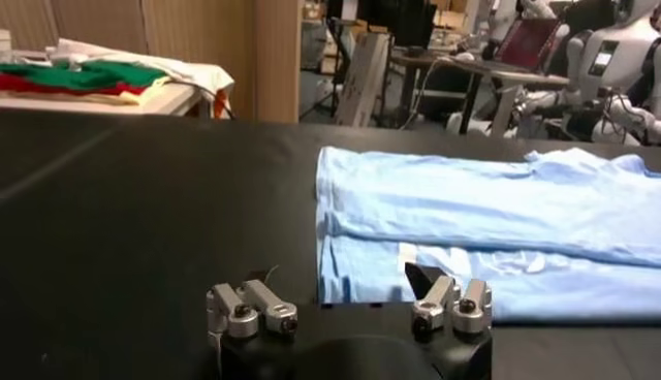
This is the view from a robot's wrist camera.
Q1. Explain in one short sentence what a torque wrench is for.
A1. A torque wrench is used to tighten bolts or nuts to a specific torque.

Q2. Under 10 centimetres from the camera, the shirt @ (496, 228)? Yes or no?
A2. no

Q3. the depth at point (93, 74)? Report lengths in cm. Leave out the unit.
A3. 60.7

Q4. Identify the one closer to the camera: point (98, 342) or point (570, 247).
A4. point (98, 342)

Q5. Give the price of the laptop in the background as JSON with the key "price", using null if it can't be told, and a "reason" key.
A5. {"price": null, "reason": "The photo doesn't show what it cost."}

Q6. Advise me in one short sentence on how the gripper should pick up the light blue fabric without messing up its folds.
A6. Pinch all the layers together gently at a folded edge, then lift slowly while supporting the rest from below.

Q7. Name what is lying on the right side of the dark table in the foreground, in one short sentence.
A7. It is a light blue piece of clothing, apparently a folded T-shirt.

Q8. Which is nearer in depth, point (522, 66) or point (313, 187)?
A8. point (313, 187)

